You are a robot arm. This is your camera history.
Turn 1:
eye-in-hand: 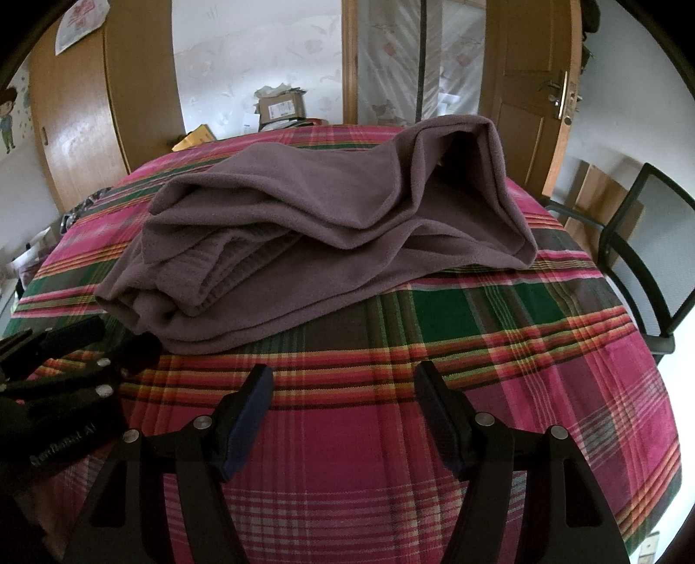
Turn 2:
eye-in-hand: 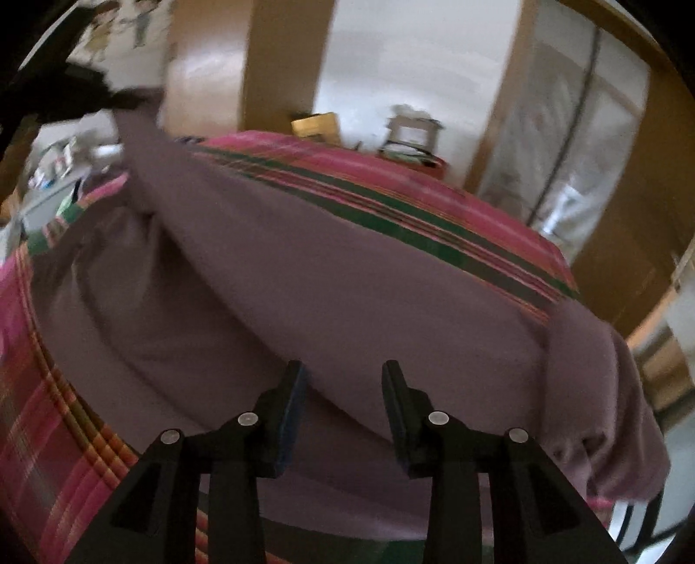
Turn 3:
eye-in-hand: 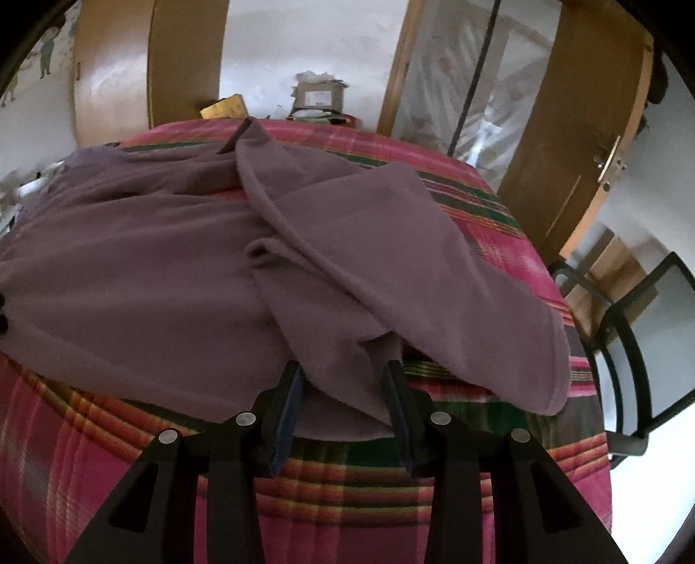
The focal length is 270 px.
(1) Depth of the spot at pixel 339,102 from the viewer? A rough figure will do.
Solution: 41 inches.
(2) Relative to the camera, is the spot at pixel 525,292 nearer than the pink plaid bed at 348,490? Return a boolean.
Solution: False
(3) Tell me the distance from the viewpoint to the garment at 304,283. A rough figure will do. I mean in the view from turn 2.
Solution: 7 inches.
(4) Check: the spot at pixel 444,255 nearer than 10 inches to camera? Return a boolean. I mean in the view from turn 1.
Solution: True
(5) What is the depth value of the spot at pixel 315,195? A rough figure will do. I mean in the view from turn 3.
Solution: 7 inches.
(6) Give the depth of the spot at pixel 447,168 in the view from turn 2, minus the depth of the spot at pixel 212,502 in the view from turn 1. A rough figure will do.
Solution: 44 inches.
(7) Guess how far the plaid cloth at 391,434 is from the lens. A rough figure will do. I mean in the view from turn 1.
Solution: 4 inches.
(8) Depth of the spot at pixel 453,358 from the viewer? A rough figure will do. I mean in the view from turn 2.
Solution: 6 inches.
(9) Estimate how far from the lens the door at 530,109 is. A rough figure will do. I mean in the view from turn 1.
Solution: 25 inches.
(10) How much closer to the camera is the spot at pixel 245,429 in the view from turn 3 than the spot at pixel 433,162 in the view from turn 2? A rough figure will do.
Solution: 39 inches.
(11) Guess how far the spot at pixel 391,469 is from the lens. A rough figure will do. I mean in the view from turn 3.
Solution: 4 inches.
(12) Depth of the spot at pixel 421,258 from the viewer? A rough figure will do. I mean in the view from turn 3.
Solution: 6 inches.
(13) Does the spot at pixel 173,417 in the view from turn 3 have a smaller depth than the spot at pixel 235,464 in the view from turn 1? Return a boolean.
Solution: False
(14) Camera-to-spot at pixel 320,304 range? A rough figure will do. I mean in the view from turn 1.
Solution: 5 inches.
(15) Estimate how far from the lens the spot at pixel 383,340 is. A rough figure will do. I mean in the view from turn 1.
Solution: 5 inches.
